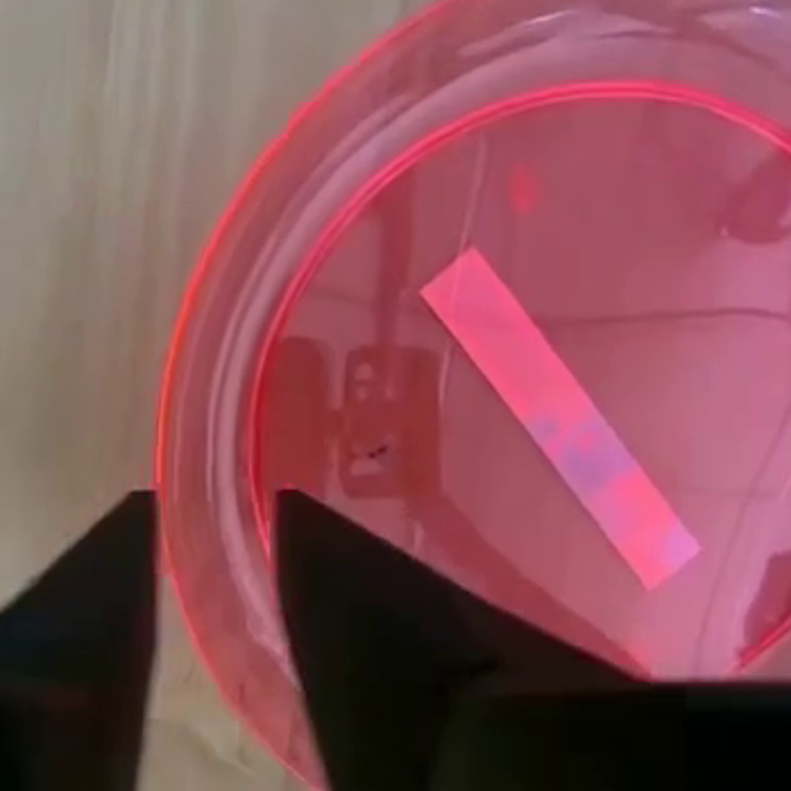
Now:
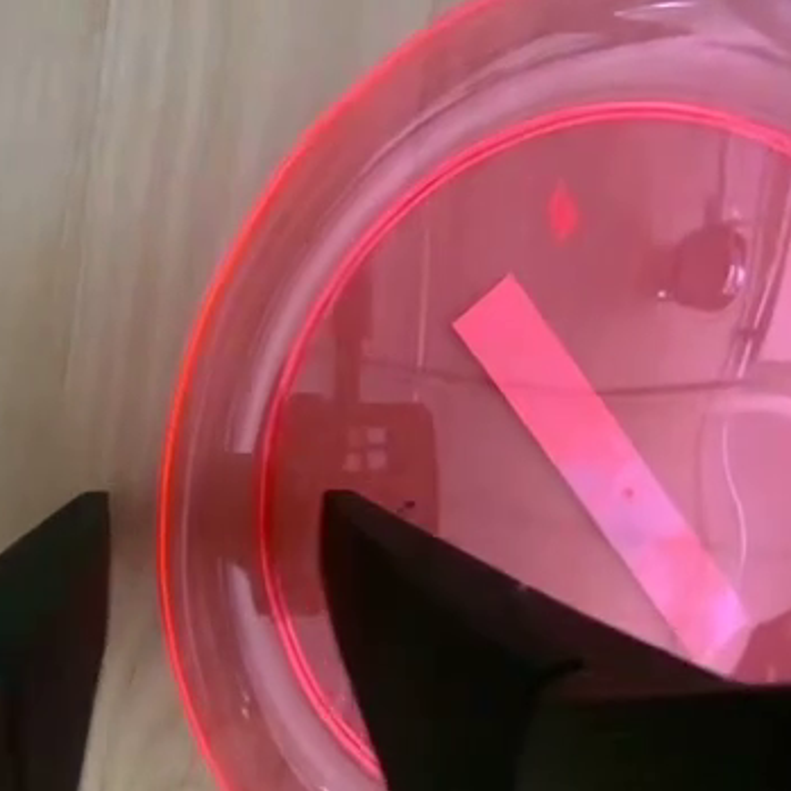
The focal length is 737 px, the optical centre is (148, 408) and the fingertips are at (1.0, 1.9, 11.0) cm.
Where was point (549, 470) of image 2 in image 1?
[510, 417]
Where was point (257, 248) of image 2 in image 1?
[242, 232]
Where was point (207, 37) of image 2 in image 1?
[197, 49]
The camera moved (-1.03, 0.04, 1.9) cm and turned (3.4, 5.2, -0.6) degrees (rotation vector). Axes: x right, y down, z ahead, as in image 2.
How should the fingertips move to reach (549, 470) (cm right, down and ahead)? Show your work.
Match in image 1: (510, 417)
Lens distortion: small
Corrected for the turn = (510, 417) rotated by (-3.4, -5.2, 0.6) degrees = (431, 463)
Shift in x = 431 - 549 = -118 px
Pixels from centre = 431 - 148 = 283 px
Depth = (focal length · move right - pixels from centre · move ahead) / shift = (737 · (-1.03) - 283 · 1.9) / (-118) = (-759.11 - 537.7) / (-118) = -1296.81 / (-118) = 11.0 cm
Right of the camera = (x - centre x) · depth / focal length = (549 - 148) · 11.0 / 737 = 6.0 cm
Down from the camera = (y - centre y) · depth / focal length = (470 - 408) · 11.0 / 737 = 0.9 cm
Offset = (right, down, depth) - fingertips = (6.0, 0.9, 11.0) - (1.0, 1.9, 11.0) = (5.0, -1.0, 0.0) cm
Would closing now pinch that exact spot? no
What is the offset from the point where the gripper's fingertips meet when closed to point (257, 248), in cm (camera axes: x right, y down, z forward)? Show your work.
Match in image 1: (242, 232)
Lens distortion: small
Corrected for the turn = (242, 232) rotated by (-3.4, -5.2, 0.6) degrees = (175, 279)
Shift in x = 175 - 257 = -82 px
Pixels from centre = 175 - 148 = 27 px
Depth = (focal length · move right - pixels from centre · move ahead) / shift = (737 · (-1.03) - 27 · 1.9) / (-82) = (-759.11 - 51.3) / (-82) = -810.41 / (-82) = 9.9 cm
Right of the camera = (x - centre x) · depth / focal length = (257 - 148) · 9.9 / 737 = 1.5 cm
Down from the camera = (y - centre y) · depth / focal length = (248 - 408) · 9.9 / 737 = -2.1 cm
Offset = (right, down, depth) - fingertips = (1.5, -2.1, 9.9) - (1.0, 1.9, 11.0) = (0.5, -4.0, -1.1) cm
Would closing now pinch that exact spot? no
